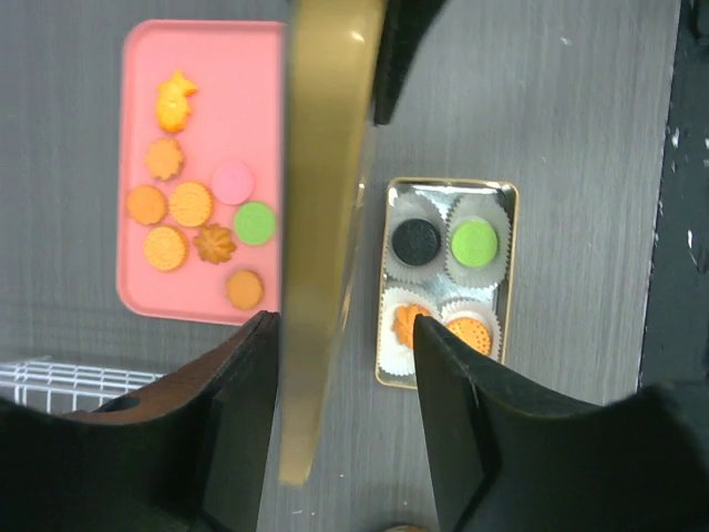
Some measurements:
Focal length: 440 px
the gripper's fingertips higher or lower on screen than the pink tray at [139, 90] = lower
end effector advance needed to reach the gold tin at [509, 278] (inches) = 6
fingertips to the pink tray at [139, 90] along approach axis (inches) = 14
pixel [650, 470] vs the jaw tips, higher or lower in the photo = lower
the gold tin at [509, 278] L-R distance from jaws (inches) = 6 right
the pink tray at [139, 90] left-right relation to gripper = left
